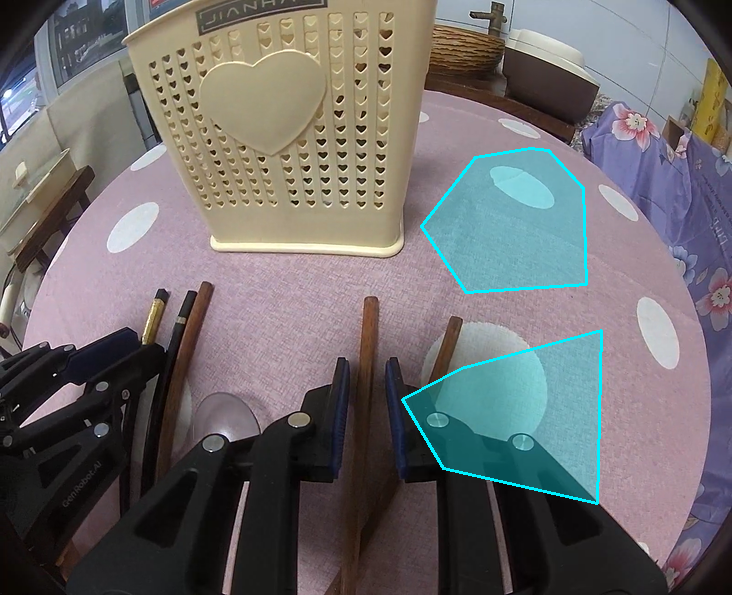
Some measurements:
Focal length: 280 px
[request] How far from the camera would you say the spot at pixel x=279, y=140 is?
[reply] 10.7 centimetres
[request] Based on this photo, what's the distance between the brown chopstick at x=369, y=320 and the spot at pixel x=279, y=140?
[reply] 9.7 centimetres
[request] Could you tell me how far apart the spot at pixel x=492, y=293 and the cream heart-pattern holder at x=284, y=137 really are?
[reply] 13.9 centimetres
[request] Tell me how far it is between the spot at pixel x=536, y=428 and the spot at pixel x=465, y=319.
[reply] 7.2 centimetres
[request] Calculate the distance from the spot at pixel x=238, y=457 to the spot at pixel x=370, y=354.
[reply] 7.9 centimetres
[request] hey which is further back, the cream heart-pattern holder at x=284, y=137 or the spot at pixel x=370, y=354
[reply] the spot at pixel x=370, y=354
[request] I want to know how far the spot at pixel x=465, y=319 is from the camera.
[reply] 14.7 centimetres
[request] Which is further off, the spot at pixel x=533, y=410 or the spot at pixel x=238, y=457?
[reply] the spot at pixel x=533, y=410
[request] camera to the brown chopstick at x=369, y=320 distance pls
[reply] 14.1 centimetres
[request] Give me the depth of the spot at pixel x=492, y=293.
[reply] 15.6 centimetres
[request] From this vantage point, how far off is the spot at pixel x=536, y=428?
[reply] 11.1 centimetres
